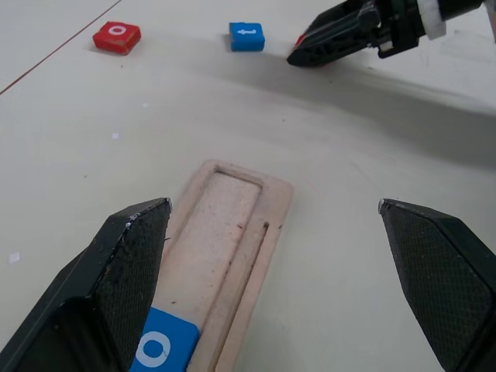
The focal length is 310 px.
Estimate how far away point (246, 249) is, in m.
0.163
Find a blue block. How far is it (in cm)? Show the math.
Location: (246, 35)
Endpoints: (230, 36), (263, 36)
Size in pixels = 263 - 230 = 33 px
Actual size ≈ 2.9 cm
Depth = focal length × actual size / size in pixels = 310 × 2.9 / 33 = 27.2 cm
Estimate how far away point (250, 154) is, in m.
0.204
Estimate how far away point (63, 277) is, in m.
0.060
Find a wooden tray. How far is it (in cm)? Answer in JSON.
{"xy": [228, 216], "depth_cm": 17.5}
